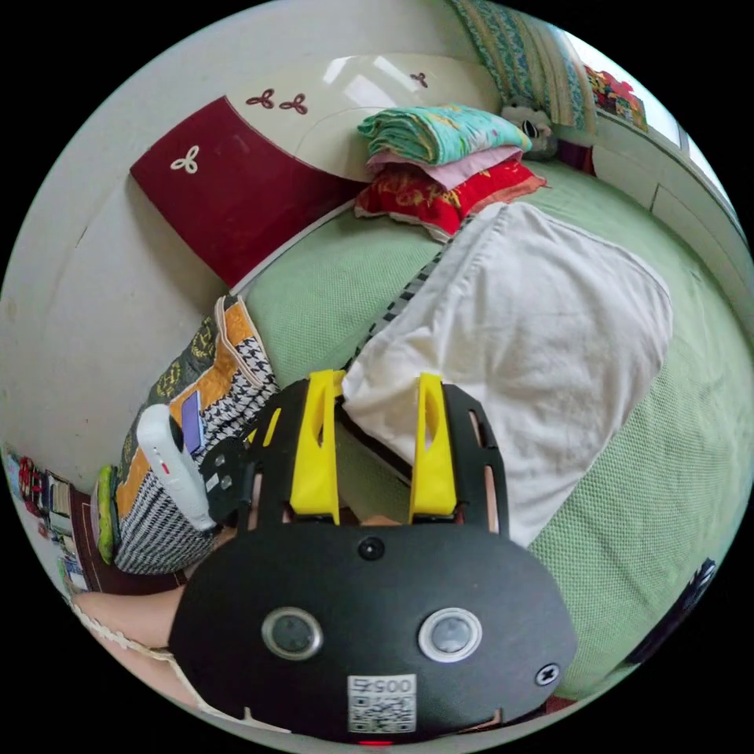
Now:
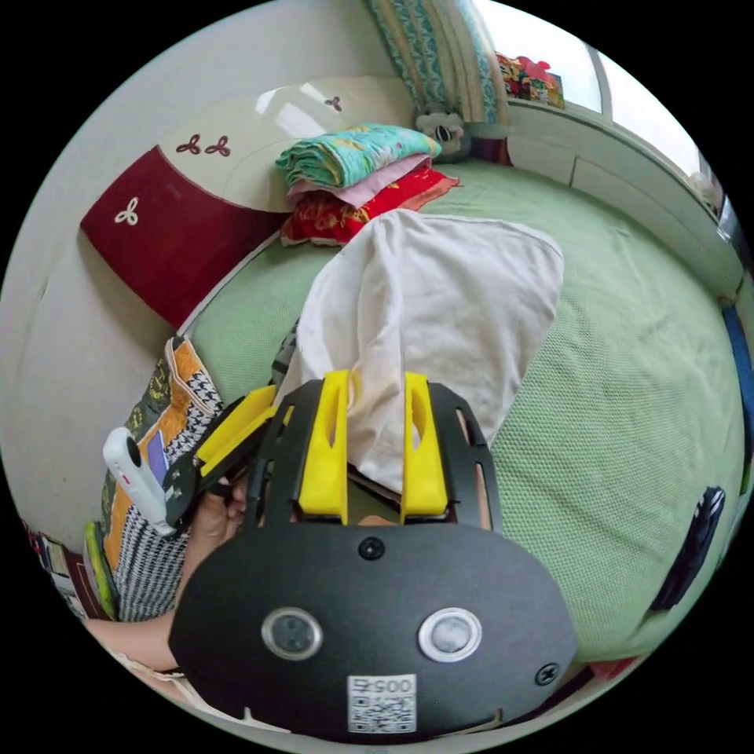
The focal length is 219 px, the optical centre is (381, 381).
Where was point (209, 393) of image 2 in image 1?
[260, 363]
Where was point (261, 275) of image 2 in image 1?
[330, 244]
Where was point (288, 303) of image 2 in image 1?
[362, 279]
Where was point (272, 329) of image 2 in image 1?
[340, 305]
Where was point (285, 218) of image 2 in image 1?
[362, 188]
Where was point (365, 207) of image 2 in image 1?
[456, 190]
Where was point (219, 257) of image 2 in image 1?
[285, 218]
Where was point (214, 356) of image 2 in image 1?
[270, 324]
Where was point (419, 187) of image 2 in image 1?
[509, 180]
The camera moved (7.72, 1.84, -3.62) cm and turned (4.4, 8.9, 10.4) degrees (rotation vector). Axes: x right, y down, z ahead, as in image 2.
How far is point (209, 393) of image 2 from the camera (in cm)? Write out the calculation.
In image 1: (260, 363)
Lens distortion: too large to triangulate
Depth by eye ≈ 42.9 cm
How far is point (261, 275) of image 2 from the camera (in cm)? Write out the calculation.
In image 1: (330, 244)
Lens distortion: too large to triangulate
Depth by eye ≈ 57.3 cm
